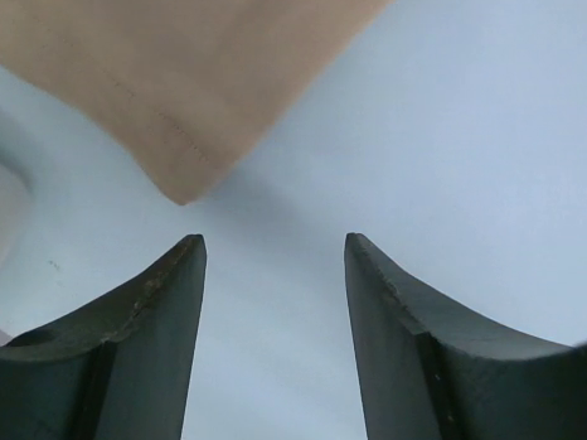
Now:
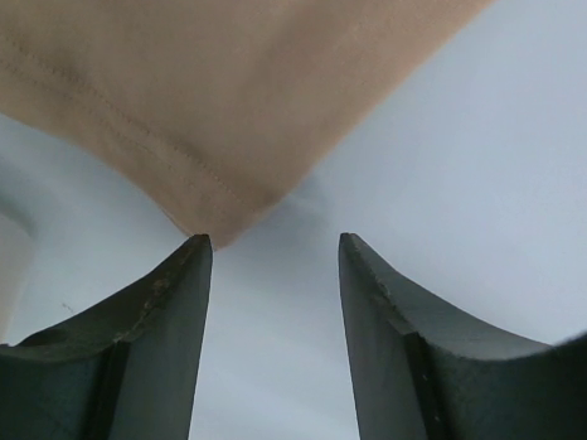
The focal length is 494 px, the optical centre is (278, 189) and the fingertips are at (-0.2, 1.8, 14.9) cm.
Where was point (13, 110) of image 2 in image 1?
[23, 68]
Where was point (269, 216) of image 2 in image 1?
[230, 173]
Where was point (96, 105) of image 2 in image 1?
[91, 69]
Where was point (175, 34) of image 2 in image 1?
[160, 12]
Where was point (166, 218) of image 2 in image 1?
[144, 174]
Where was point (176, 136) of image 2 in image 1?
[156, 100]
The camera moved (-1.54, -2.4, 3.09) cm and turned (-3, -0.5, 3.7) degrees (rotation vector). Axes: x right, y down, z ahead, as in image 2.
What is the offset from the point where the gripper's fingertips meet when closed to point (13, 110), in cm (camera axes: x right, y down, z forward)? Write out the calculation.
In image 1: (23, 68)
Lens distortion: small
With the camera's turn undone = (23, 68) rotated by (3, 0.5, -3.7) degrees = (17, 58)
Parallax in y = 58 - 110 = -52 px
Pixels from centre = 58 - 189 = -131 px
Depth = (focal length · move down - pixels from centre · move ahead) / parallax = (494 · (-2.4) - (-131) · 3.09) / (-52) = (-1185.6 - (-404.79)) / (-52) = -780.81 / (-52) = 15.0 cm
Right of the camera = (x - centre x) · depth / focal length = (13 - 278) · 15.0 / 494 = -8.0 cm
Down from the camera = (y - centre y) · depth / focal length = (110 - 189) · 15.0 / 494 = -2.4 cm
From the fingertips = (right, down, depth) - fingertips = (-8.0, -2.4, 15.0) - (-0.2, 1.8, 14.9) = (-7.8, -4.2, 0.1) cm
If I closed now, would that point be between the fingertips? no
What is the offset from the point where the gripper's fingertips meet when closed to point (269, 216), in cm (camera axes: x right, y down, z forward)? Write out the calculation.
In image 1: (230, 173)
Lens distortion: small
With the camera's turn undone = (230, 173) rotated by (3, 0.5, -3.7) degrees = (232, 150)
Parallax in y = 150 - 216 = -66 px
Pixels from centre = 150 - 189 = -39 px
Depth = (focal length · move down - pixels from centre · move ahead) / parallax = (494 · (-2.4) - (-39) · 3.09) / (-66) = (-1185.6 - (-120.51)) / (-66) = -1065.09 / (-66) = 16.1 cm
Right of the camera = (x - centre x) · depth / focal length = (269 - 278) · 16.1 / 494 = -0.3 cm
Down from the camera = (y - centre y) · depth / focal length = (216 - 189) · 16.1 / 494 = 0.9 cm
From the fingertips = (right, down, depth) - fingertips = (-0.3, 0.9, 16.1) - (-0.2, 1.8, 14.9) = (-0.1, -0.9, 1.2) cm
If I closed now, would that point be between the fingertips? maybe
